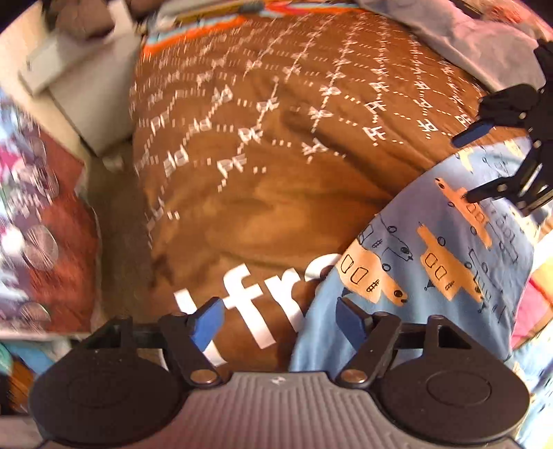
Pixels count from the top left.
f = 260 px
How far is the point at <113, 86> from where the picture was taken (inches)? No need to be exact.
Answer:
roughly 28 in
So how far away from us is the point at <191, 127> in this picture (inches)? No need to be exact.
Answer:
roughly 12 in
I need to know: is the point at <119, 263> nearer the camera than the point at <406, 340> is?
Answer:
nope
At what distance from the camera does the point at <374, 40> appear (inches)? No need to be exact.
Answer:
roughly 18 in
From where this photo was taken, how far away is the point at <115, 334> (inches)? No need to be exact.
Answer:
roughly 3 in
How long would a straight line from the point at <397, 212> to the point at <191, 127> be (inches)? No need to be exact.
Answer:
roughly 11 in
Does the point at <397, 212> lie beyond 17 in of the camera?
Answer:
nope
